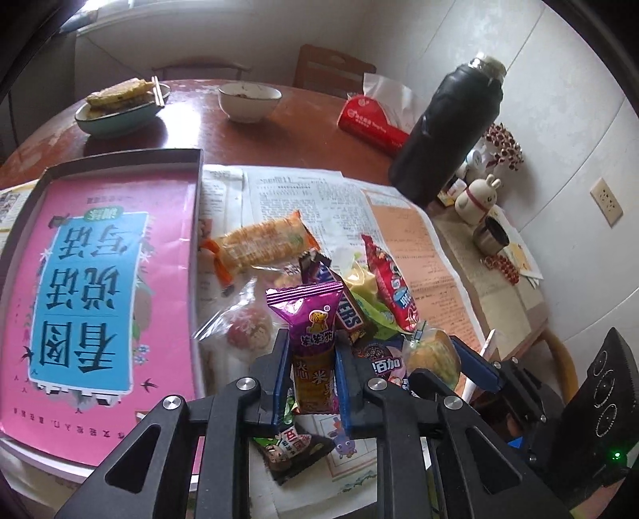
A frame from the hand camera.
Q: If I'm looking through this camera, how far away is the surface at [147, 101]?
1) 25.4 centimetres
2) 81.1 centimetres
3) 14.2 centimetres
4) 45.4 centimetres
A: 1) 25.4 centimetres
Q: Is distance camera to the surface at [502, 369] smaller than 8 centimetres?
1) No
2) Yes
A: 1) No
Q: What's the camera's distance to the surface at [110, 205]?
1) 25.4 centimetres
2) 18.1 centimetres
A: 2) 18.1 centimetres
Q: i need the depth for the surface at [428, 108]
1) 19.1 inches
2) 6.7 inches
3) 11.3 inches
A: 3) 11.3 inches
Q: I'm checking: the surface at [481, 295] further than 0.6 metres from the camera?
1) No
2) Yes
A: 1) No
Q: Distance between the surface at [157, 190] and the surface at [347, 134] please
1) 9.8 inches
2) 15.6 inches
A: 2) 15.6 inches
